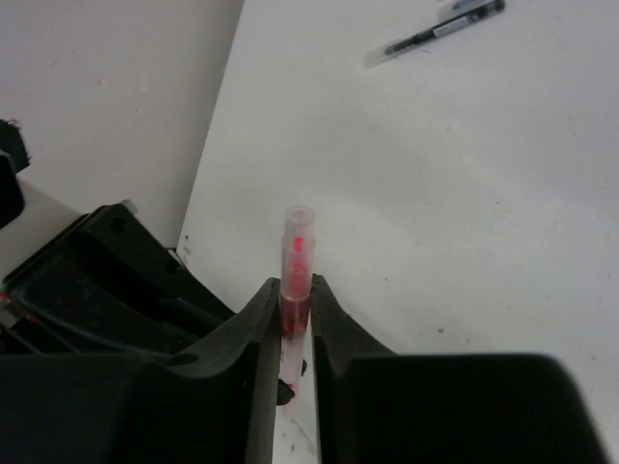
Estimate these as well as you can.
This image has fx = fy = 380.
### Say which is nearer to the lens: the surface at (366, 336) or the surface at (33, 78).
The surface at (366, 336).

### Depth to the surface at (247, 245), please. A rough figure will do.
Around 56cm.

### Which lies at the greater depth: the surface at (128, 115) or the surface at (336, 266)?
The surface at (128, 115).

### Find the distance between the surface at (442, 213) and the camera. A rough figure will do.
Around 33cm.

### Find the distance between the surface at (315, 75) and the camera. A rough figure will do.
Around 46cm.

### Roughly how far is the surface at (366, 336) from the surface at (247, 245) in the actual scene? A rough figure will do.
Around 48cm.

